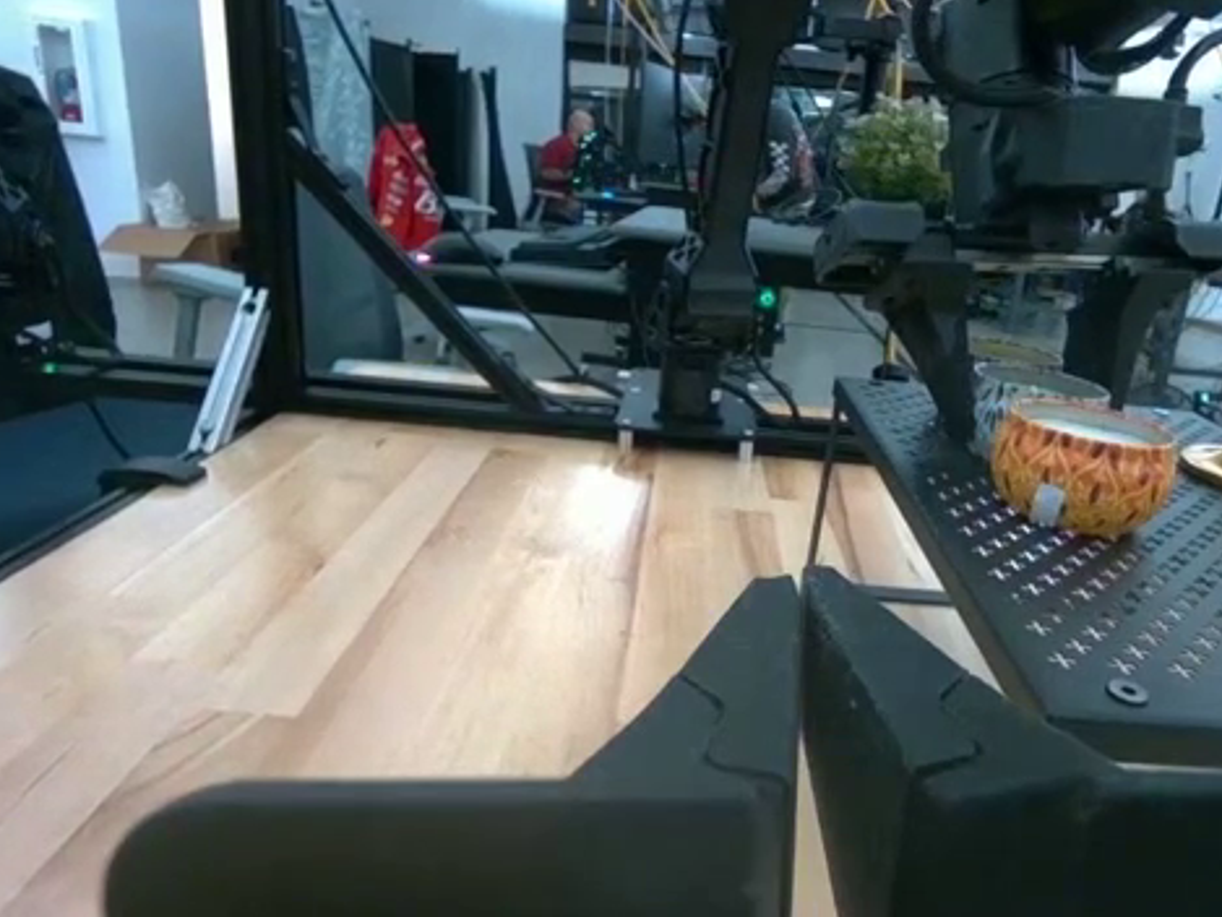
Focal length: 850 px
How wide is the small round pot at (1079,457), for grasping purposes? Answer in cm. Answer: 6.0 centimeters
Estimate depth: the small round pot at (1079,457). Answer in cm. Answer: 29.0 centimeters
